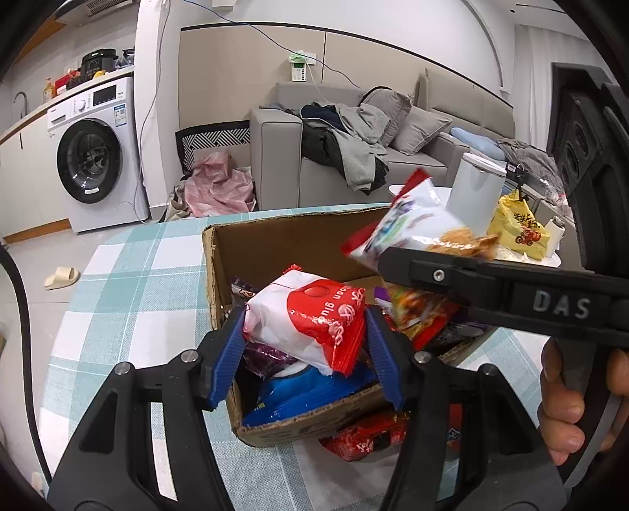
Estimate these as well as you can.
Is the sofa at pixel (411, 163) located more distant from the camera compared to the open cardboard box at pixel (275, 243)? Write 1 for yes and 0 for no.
1
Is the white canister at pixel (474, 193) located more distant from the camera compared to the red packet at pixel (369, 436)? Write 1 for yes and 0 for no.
1
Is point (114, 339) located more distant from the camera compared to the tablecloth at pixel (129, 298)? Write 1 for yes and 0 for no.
0
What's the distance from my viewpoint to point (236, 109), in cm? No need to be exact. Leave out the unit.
143
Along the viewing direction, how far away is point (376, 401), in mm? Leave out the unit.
122
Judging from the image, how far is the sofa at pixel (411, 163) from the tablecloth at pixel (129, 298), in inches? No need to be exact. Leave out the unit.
58
